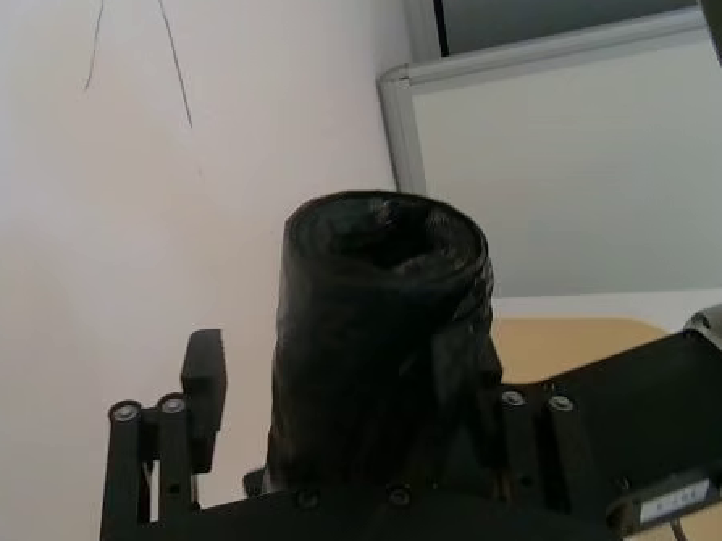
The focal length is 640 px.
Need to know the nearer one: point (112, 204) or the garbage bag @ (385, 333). The garbage bag @ (385, 333).
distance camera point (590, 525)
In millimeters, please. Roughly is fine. 118 mm.
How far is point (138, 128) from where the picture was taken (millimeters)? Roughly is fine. 293 mm.
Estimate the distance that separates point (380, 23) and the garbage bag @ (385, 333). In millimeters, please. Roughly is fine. 778 mm.
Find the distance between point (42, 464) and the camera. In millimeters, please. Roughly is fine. 225 mm.
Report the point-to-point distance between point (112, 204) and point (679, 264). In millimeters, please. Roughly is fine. 757 mm.
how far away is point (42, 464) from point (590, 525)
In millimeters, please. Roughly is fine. 194 mm.
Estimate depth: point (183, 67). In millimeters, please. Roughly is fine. 333 mm.
